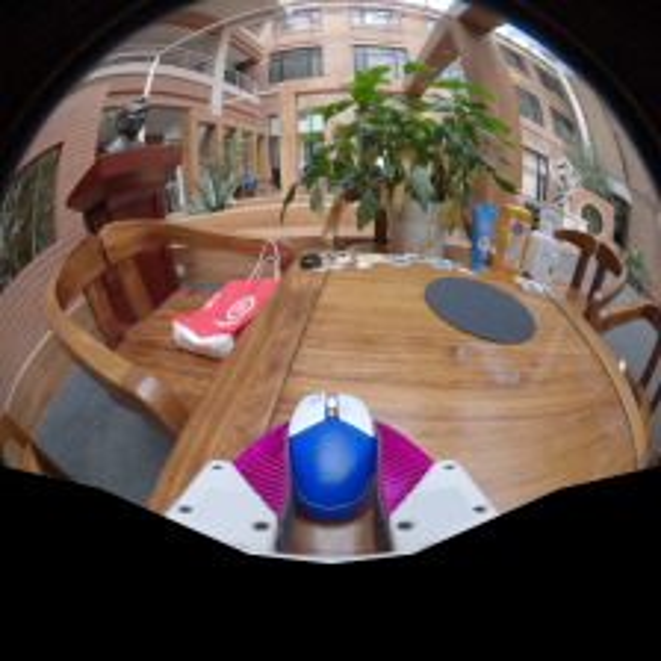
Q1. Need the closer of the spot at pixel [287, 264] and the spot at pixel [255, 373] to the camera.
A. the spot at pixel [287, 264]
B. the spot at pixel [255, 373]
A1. B

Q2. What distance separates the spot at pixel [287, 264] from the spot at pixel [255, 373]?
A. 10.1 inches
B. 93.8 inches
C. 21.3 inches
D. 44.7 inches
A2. C

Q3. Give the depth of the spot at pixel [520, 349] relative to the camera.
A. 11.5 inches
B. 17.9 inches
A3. A

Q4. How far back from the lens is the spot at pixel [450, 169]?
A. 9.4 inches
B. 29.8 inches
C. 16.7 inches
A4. B

